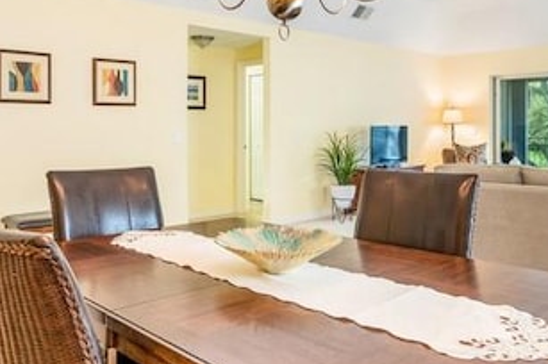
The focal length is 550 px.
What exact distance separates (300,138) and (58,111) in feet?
9.64

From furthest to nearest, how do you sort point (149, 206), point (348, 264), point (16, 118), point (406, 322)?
point (16, 118) > point (149, 206) > point (348, 264) > point (406, 322)

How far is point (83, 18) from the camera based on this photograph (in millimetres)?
4487

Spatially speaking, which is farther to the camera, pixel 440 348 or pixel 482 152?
pixel 482 152

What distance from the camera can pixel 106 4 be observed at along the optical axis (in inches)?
182

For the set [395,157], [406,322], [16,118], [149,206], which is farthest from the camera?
[395,157]

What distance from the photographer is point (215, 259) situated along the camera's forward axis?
182cm

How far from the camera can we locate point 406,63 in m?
7.83

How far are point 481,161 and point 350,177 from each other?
241 cm

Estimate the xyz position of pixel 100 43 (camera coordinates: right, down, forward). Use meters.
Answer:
(-1.49, -1.20, 4.62)

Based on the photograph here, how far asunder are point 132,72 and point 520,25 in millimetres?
5449

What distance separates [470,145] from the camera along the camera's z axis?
805 centimetres

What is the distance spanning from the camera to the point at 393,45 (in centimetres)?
754

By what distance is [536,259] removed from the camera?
153 inches

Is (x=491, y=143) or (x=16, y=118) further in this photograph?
(x=491, y=143)

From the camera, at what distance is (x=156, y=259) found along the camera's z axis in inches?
72.2

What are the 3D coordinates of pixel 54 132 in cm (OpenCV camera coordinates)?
(-180, -41, 446)

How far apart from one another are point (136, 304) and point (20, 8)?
11.9ft

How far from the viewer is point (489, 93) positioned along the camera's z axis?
7975 millimetres

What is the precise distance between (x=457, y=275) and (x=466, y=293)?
184mm

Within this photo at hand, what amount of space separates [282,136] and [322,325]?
5.15 metres

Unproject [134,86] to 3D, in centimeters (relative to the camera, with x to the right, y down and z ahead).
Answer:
(-126, -88, 489)
